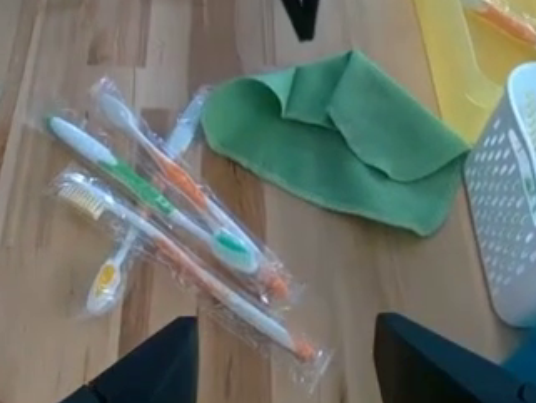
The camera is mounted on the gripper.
- The green cloth — how long is it?
- ~17.3 centimetres
